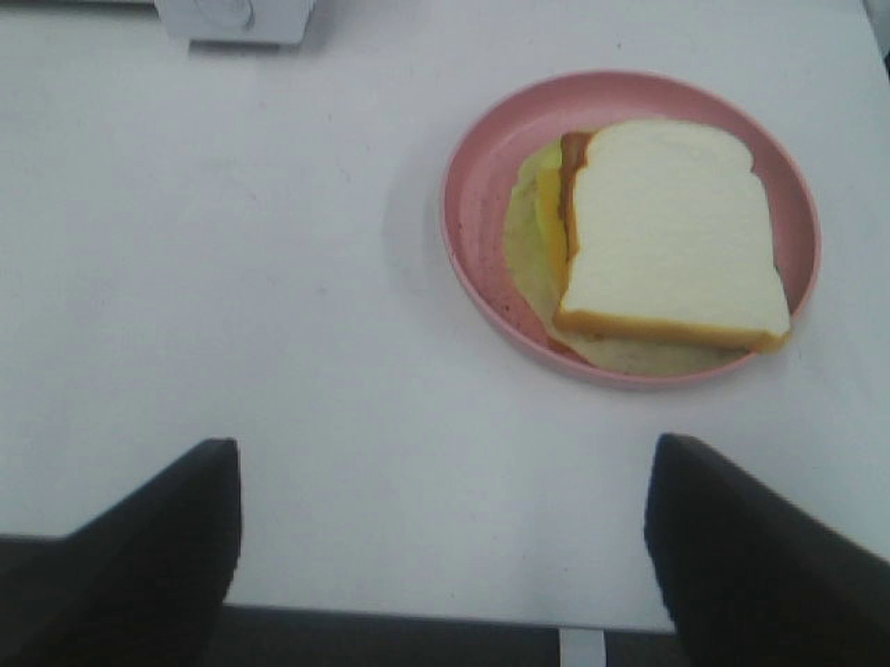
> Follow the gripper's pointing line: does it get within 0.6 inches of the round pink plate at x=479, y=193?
no
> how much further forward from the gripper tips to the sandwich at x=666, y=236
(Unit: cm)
24 centimeters
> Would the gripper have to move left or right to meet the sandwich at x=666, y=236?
right
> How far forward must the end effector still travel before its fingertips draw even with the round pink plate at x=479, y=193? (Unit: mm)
323 millimeters
